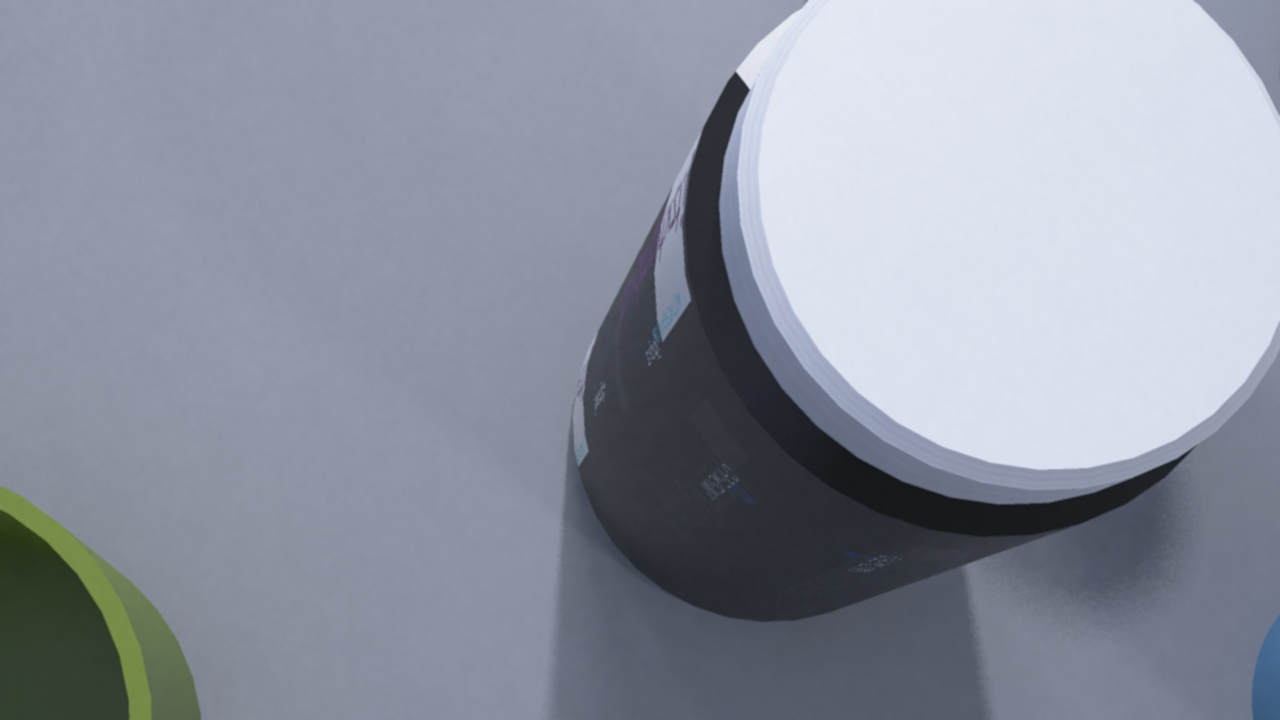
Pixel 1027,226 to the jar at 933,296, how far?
1.4 centimeters
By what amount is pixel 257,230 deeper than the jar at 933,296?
14.6 centimeters
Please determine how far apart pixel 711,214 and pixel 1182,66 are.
5.9 centimeters
